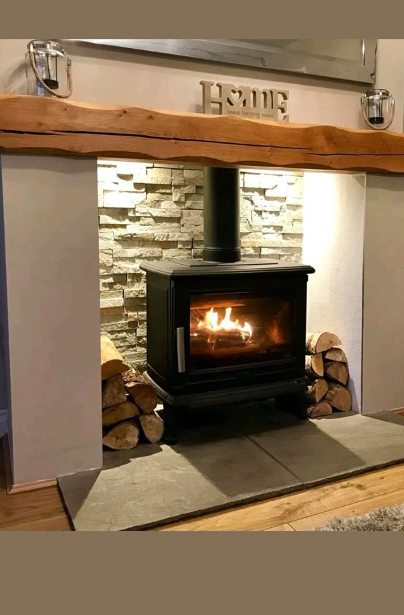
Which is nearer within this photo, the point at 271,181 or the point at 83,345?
the point at 83,345

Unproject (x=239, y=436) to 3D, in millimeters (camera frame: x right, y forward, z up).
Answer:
(182, 2686, -632)

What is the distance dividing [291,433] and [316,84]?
1803 millimetres

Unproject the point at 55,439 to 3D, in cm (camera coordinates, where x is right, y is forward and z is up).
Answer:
(-61, 229, -55)

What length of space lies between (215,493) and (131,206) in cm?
154

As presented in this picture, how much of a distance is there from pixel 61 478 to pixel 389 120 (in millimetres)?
2393

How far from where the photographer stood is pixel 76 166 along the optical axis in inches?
86.0

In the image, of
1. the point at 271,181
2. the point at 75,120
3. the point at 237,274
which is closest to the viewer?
the point at 75,120

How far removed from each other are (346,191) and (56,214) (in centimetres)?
161

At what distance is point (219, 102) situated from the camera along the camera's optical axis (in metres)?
2.50

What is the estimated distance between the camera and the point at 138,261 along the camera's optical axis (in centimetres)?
301

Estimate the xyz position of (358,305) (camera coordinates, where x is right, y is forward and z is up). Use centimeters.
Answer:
(84, 292, 1)

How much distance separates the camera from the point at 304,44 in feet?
8.97

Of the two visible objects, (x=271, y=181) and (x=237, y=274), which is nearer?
(x=237, y=274)

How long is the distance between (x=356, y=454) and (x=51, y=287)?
5.04 feet

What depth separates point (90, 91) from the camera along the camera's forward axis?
7.63 ft

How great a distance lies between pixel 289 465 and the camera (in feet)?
7.78

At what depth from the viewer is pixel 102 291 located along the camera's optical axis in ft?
9.61

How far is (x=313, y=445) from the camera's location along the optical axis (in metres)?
2.58

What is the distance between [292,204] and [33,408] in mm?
1974

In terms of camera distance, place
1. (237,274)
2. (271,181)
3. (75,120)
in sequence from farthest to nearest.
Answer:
(271,181)
(237,274)
(75,120)

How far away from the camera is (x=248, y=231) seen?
3.30 m

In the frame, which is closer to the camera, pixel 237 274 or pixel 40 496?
pixel 40 496
